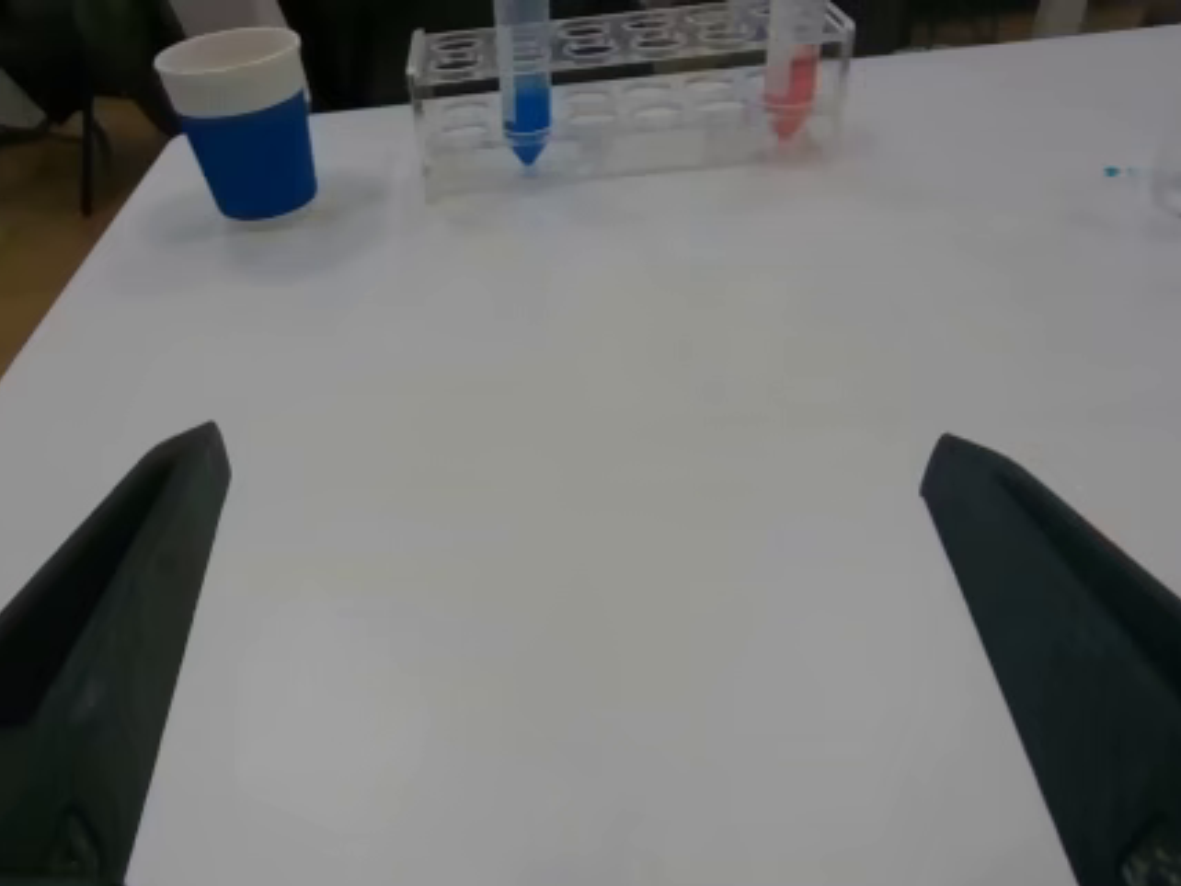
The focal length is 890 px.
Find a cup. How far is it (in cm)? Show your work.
Location: (246, 161)
Edge pixels: (186, 132), (307, 116)
Size in pixels = sqrt((307 - 186)^2 + (132 - 116)^2) = 122 px
True size: about 6.3 cm
Depth = focal length * true size / size in pixels = 890 * 6.3 / 122 = 46.0 cm
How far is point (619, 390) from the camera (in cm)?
36.8
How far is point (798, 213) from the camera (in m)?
0.463
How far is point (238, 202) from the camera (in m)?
0.496
